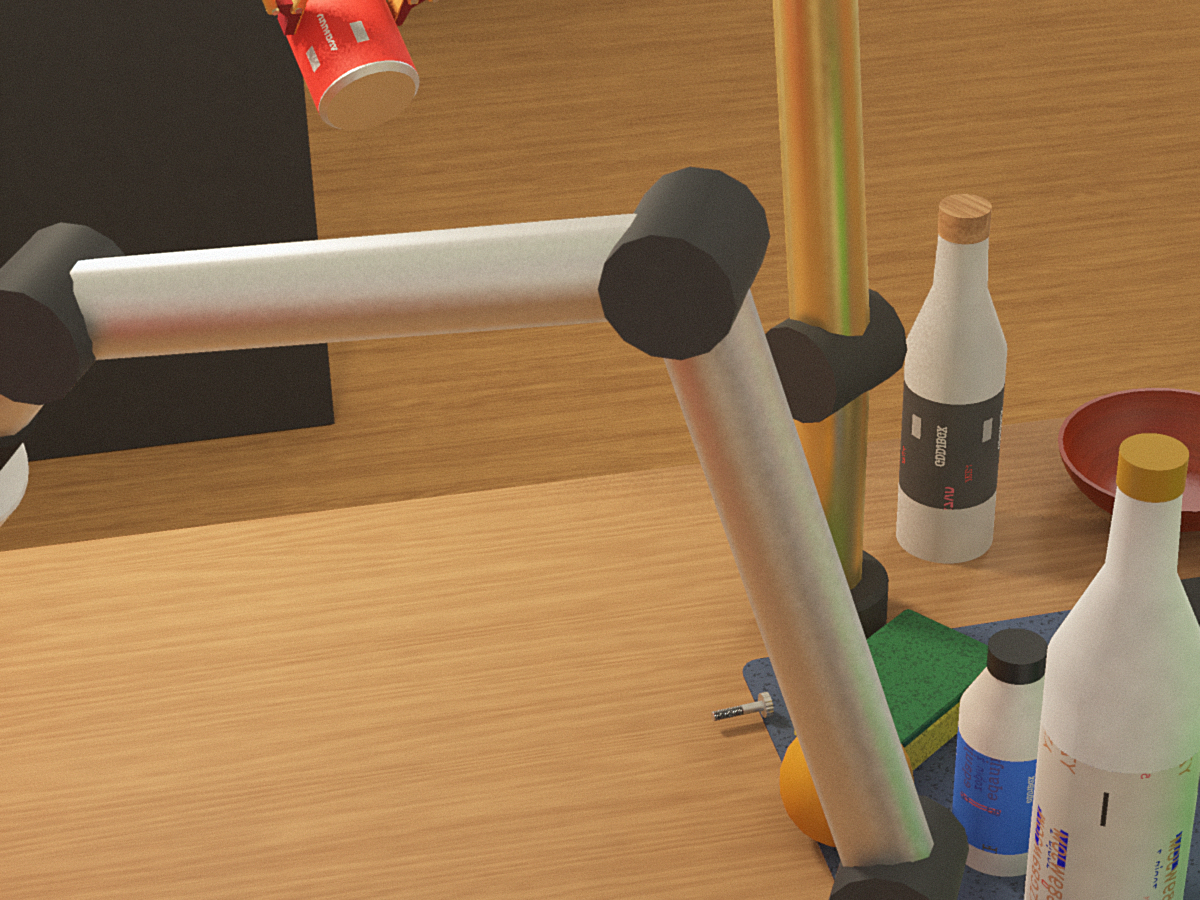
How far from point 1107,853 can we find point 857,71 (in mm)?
421

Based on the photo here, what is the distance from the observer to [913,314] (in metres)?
3.126

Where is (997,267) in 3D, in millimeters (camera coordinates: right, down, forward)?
(500, -230, 3221)

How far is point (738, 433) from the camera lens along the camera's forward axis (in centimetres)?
103.5

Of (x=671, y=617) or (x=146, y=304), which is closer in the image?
(x=146, y=304)

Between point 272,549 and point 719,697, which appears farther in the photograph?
point 272,549

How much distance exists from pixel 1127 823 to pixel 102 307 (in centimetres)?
52.3

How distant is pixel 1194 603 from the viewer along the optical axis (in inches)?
57.57

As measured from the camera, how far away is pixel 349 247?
1042 mm

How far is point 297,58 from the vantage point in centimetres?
159.7

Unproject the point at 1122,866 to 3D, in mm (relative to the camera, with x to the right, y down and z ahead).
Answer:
(245, 196, 1202)

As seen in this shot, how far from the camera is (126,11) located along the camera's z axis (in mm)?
2624

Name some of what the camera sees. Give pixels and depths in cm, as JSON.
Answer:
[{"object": "bolt", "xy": [746, 709], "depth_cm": 144.1}]

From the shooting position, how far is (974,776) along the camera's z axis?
130.9 centimetres

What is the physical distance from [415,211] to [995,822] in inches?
85.55

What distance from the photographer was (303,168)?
2.757 meters

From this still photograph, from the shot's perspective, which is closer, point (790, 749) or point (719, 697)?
point (790, 749)

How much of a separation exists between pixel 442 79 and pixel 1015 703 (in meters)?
2.572
